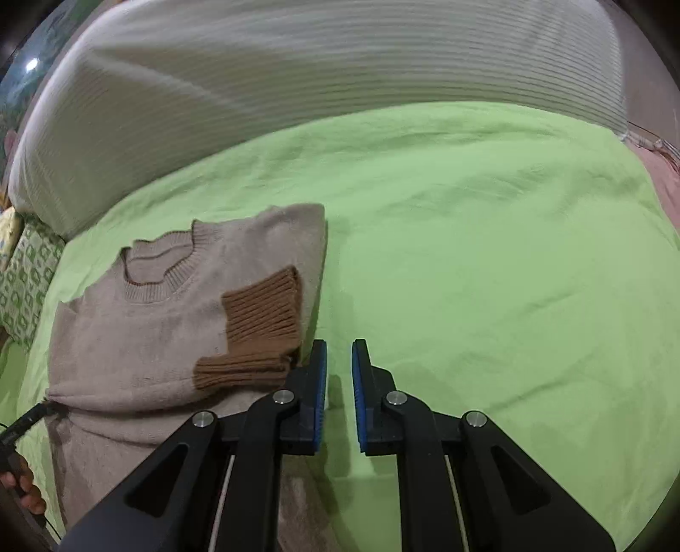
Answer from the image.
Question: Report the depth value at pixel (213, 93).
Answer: Approximately 24.4 cm

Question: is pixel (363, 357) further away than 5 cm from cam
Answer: Yes

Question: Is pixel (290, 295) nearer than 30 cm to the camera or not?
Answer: Yes

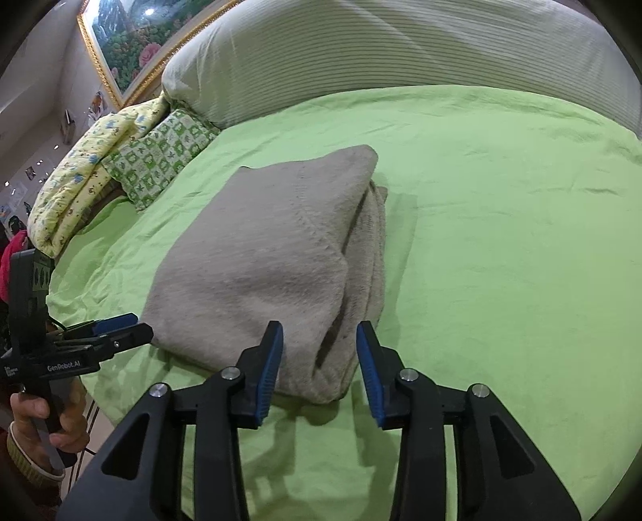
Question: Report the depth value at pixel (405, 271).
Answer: Approximately 20.3 cm

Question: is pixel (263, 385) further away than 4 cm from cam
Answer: Yes

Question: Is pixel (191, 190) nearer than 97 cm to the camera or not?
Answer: Yes

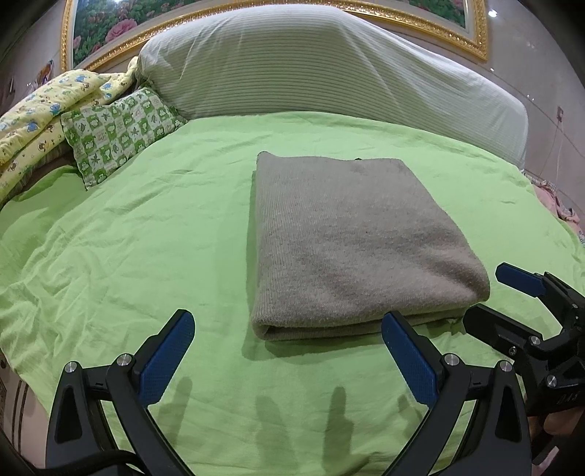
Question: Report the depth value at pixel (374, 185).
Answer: Approximately 25.0 cm

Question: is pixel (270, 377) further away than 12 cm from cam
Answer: Yes

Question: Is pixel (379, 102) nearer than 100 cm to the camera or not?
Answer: Yes

